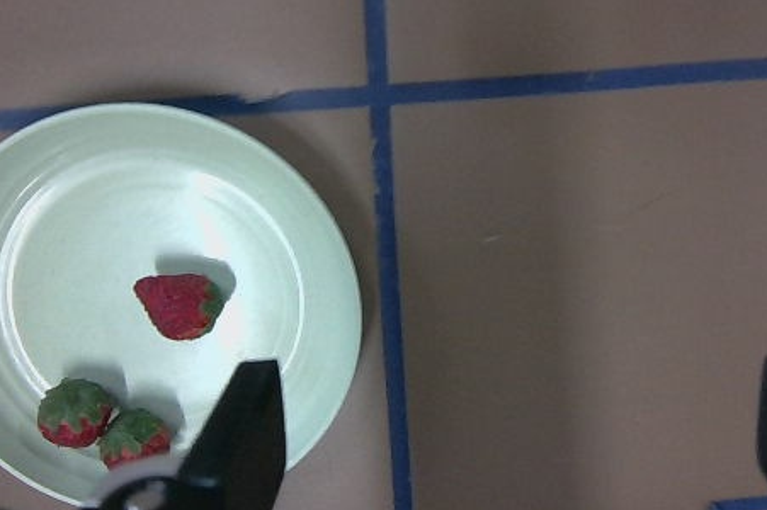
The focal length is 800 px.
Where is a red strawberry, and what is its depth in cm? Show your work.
Position in the image: (77, 408)
Edges: (45, 398), (104, 428)
Span in the image = √((104 − 45)² + (428 − 398)²) = 66 px
Real span ≈ 3.0 cm
Depth = focal length × real span ÷ span in the image = 800 × 3.0 ÷ 66 = 36.4 cm
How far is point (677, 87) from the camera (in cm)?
37.9
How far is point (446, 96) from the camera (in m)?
0.373
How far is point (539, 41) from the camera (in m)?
0.370
